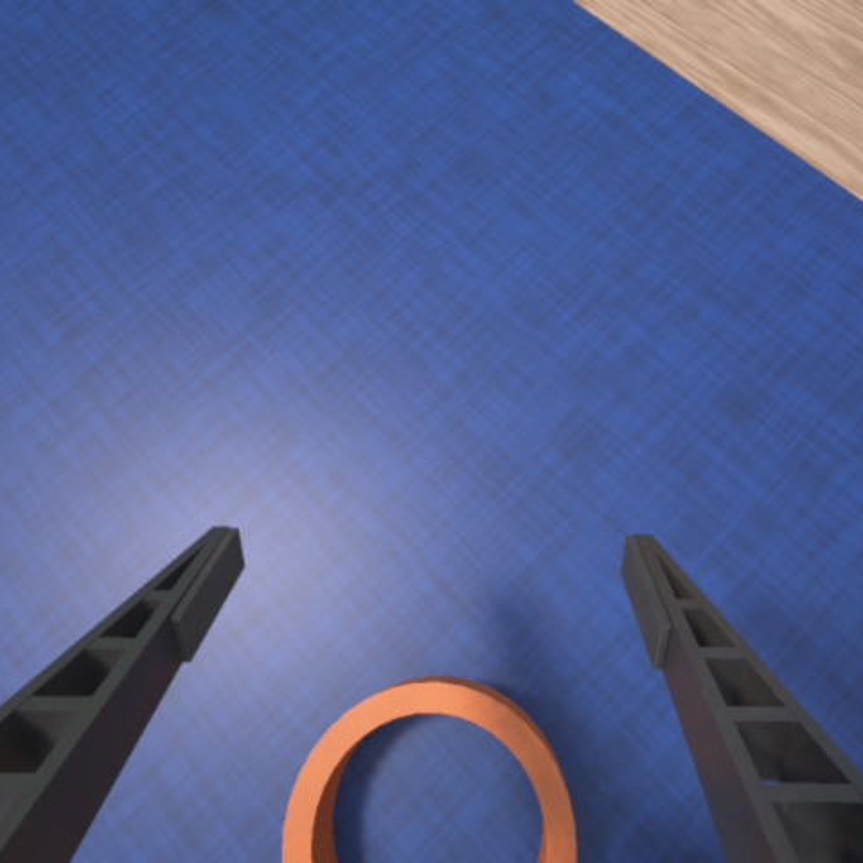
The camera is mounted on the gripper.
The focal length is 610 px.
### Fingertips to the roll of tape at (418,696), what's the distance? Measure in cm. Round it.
10 cm

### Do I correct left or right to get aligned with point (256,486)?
left

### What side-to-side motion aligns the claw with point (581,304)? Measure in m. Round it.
right by 0.06 m

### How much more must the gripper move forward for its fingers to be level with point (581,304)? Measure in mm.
159 mm

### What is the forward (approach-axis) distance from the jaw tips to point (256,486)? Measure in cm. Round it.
11 cm

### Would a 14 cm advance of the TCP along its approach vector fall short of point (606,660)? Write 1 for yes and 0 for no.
0

